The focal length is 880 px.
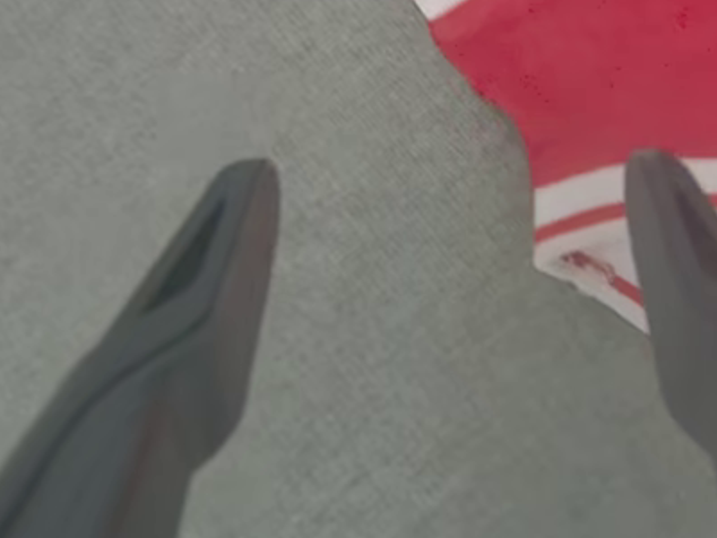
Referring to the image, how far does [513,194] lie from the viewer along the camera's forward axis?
0.702 feet

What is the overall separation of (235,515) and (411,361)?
5.7 cm

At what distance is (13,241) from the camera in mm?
260

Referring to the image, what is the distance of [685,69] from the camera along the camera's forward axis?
195 mm

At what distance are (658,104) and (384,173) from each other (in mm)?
71

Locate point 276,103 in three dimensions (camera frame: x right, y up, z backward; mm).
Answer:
(-21, 44, -235)

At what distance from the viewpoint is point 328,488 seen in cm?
22.6

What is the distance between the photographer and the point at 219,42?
0.24 metres

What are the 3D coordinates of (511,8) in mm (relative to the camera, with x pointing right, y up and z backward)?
(38, 64, -208)

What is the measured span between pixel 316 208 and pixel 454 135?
1.58 inches

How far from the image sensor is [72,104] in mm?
258

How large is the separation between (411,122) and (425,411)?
71mm

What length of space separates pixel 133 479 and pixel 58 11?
217 mm

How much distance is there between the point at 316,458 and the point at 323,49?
0.10 metres

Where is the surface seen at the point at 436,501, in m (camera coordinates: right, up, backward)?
(0.020, -0.054, -0.218)

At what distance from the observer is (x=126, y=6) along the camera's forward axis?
254 mm

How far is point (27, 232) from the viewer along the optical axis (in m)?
0.26

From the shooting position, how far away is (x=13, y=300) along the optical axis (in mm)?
259
